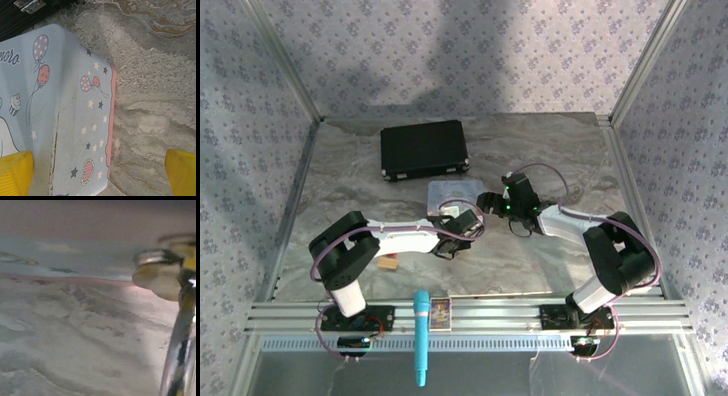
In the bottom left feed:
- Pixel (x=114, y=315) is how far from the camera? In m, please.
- It's roughly 0.093 m from the lens.
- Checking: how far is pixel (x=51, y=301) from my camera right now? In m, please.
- It's about 0.094 m away.
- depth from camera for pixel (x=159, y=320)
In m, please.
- Depth: 0.092 m.
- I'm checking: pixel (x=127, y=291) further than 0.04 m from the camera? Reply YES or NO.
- YES.
